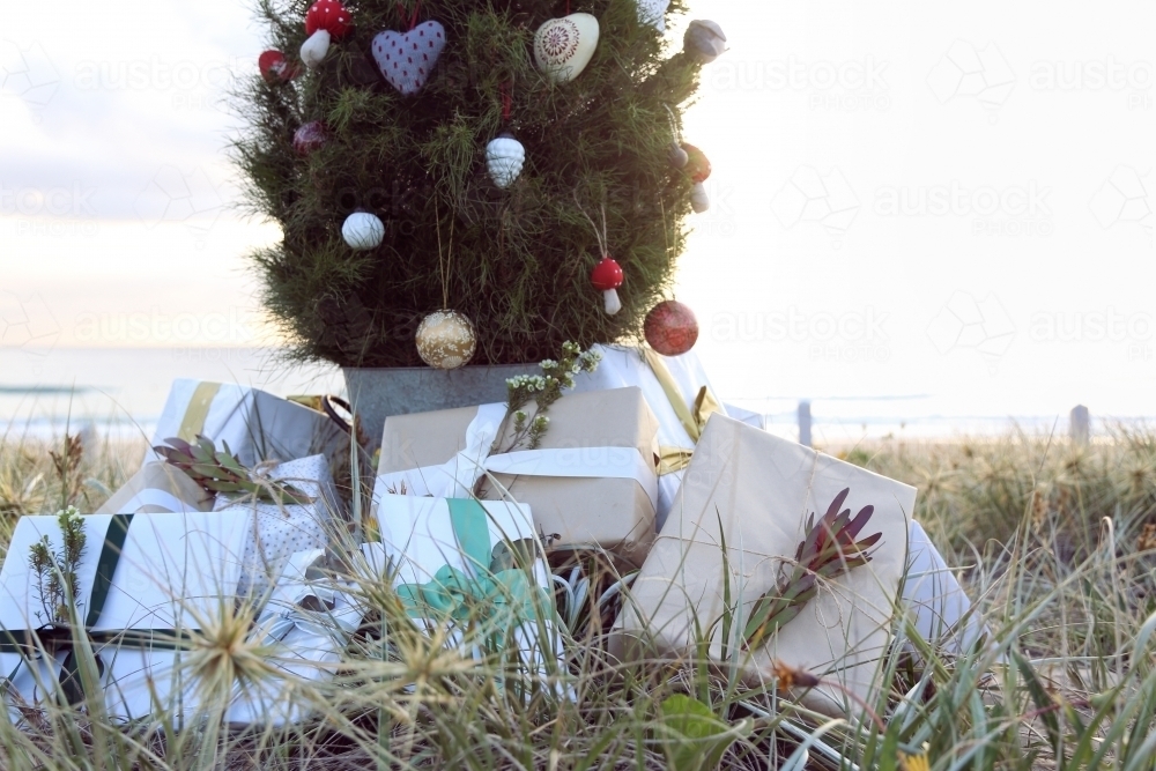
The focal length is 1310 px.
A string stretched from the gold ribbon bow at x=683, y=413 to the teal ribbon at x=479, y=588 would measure 0.55 m.
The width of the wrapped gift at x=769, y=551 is 0.24 m.
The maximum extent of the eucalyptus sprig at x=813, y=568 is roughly 0.17 m.
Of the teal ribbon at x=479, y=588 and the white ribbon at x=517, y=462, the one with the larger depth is the white ribbon.
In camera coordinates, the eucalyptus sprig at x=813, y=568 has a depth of 1.19 m.
